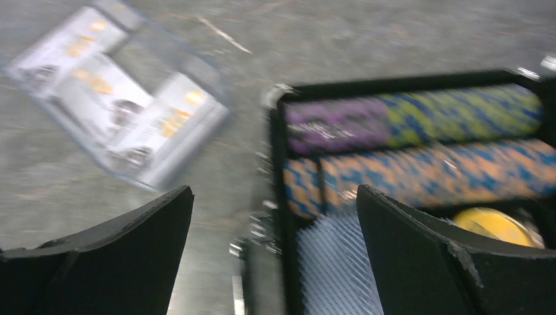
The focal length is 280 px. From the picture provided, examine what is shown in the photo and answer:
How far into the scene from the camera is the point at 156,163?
23.0cm

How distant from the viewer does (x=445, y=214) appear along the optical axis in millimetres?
191

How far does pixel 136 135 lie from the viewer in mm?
237

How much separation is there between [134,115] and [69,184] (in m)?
0.074

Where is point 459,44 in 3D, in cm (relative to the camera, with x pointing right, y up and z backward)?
(17.5, 10.8, -26.7)

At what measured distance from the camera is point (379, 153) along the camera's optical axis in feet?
0.618

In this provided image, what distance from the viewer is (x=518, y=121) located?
0.197m

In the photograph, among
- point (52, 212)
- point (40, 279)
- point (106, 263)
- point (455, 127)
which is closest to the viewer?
point (40, 279)

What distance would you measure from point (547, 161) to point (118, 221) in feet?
0.802

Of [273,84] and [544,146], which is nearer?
[544,146]

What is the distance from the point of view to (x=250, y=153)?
0.764ft

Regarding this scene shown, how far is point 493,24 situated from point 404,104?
0.570 feet

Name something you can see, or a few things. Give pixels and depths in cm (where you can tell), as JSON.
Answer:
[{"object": "open black foam-lined case", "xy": [278, 164], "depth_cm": 18.7}, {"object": "clear plastic tray", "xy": [118, 98]}]

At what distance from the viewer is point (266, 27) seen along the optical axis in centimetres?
27.4

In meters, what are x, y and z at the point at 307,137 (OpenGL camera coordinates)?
(0.021, 0.014, -0.192)

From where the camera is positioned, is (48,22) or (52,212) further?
(48,22)

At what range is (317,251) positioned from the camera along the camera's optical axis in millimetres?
175

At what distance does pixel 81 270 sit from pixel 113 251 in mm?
12
